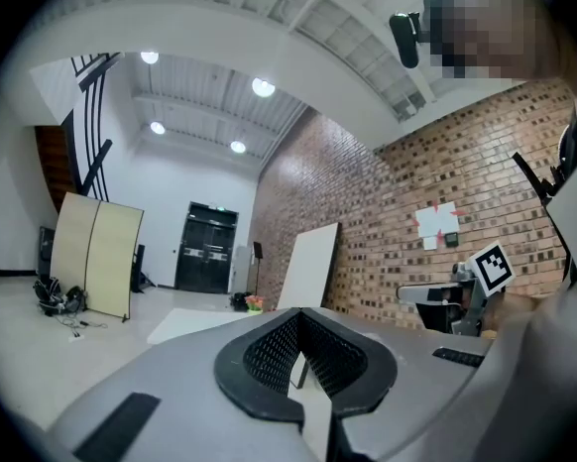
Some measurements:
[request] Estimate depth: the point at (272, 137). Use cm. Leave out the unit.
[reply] 509.0
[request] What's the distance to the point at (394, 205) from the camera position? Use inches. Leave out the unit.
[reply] 44.9
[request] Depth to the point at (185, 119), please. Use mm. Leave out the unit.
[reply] 4365
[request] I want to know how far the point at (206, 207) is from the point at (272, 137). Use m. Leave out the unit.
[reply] 3.683
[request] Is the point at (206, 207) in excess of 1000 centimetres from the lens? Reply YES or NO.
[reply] NO
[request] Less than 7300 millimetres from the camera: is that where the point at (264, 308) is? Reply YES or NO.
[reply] YES
